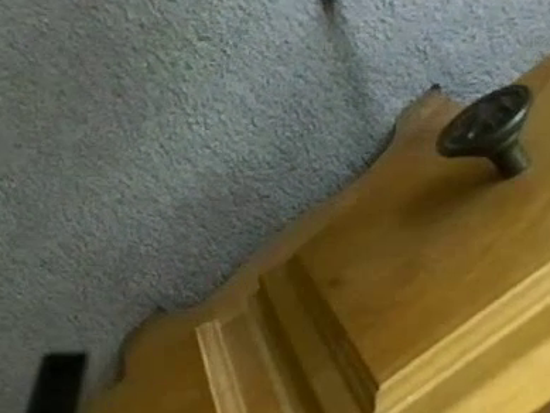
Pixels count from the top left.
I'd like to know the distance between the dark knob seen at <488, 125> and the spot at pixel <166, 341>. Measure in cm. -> 66.2 centimeters.
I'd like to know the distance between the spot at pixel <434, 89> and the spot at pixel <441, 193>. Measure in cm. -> 64.2 centimeters.
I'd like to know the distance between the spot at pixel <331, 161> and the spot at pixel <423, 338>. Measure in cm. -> 69.5 centimeters.
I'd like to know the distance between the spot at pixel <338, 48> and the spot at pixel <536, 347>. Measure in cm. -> 70.3 centimeters.
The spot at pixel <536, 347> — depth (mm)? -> 253 millimeters.
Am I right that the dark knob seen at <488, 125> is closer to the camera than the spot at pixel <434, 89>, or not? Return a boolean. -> True
